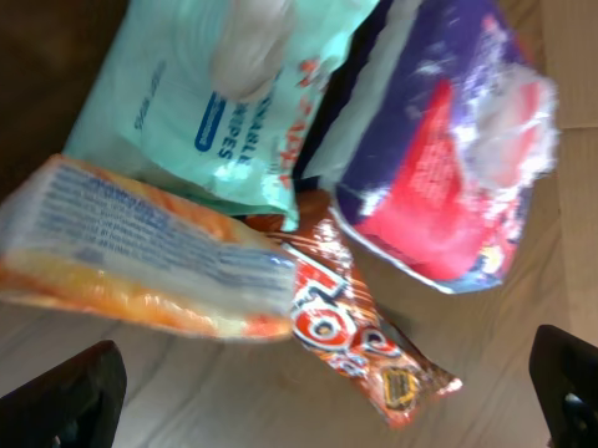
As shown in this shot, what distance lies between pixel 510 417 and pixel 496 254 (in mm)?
289

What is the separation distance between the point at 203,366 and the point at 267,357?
0.032 m

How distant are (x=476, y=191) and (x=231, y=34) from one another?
120mm

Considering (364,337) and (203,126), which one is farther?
(364,337)

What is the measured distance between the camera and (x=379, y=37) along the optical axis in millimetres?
182

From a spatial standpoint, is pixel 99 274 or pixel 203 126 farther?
pixel 203 126

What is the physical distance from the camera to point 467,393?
326 millimetres

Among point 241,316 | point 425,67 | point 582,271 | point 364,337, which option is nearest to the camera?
point 241,316

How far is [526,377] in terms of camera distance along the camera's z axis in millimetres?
412

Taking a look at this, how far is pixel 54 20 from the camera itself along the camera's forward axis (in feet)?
0.405

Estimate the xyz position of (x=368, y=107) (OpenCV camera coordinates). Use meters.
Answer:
(0.028, -0.048, 0.164)

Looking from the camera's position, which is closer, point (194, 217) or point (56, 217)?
point (56, 217)

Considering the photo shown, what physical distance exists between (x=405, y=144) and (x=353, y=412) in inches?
6.30

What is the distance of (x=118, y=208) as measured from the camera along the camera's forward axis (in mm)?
102

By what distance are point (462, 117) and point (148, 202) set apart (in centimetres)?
13.0

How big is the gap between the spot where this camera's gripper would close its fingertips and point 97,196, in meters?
0.067

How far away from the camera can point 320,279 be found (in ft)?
0.530

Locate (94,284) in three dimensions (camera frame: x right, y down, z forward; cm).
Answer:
(-4.5, 1.3, 9.1)

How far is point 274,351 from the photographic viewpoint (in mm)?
191

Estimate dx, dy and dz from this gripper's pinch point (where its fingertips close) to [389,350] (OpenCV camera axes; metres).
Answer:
(0.040, 0.027, 0.100)

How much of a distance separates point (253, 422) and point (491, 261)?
138 mm

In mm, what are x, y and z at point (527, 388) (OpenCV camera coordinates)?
(244, 176, 418)

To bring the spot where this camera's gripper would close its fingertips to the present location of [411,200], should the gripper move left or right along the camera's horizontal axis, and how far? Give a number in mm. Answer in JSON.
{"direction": "right", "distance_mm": 40}

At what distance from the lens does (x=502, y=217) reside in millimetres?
191

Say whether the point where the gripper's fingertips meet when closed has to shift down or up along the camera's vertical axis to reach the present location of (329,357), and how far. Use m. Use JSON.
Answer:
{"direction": "down", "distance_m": 0.028}

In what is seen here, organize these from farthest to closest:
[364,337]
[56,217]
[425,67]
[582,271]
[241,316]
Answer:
[582,271] → [364,337] → [425,67] → [241,316] → [56,217]

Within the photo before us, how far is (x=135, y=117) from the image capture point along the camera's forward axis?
0.114m
